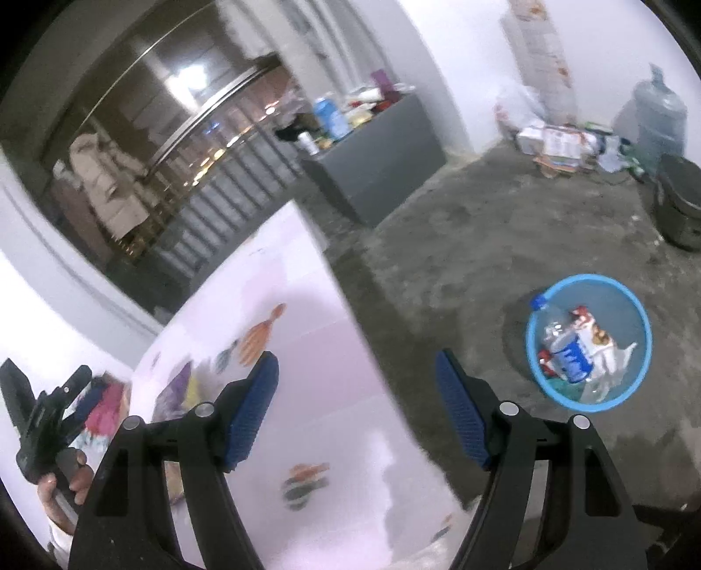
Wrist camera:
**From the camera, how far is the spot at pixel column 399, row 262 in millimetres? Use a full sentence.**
Seen from the camera, the spot at pixel column 399, row 262 lies at a depth of 948 mm.

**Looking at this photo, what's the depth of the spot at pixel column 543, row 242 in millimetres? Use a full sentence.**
The range from the camera to the spot at pixel column 543, row 242 is 679 mm.

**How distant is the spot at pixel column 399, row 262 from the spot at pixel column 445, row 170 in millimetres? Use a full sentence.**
The estimated distance from the spot at pixel column 399, row 262 to the spot at pixel column 445, row 170 is 579 mm.

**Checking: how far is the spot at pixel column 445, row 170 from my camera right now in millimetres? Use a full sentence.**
From the viewpoint of this photo, the spot at pixel column 445, row 170 is 1144 mm away.

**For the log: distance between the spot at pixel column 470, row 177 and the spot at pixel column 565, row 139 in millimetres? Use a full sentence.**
Between the spot at pixel column 470, row 177 and the spot at pixel column 565, row 139, the distance is 475 mm.

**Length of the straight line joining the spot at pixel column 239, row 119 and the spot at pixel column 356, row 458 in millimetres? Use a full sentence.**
The distance separating the spot at pixel column 239, row 119 and the spot at pixel column 356, row 458 is roughly 2453 mm.

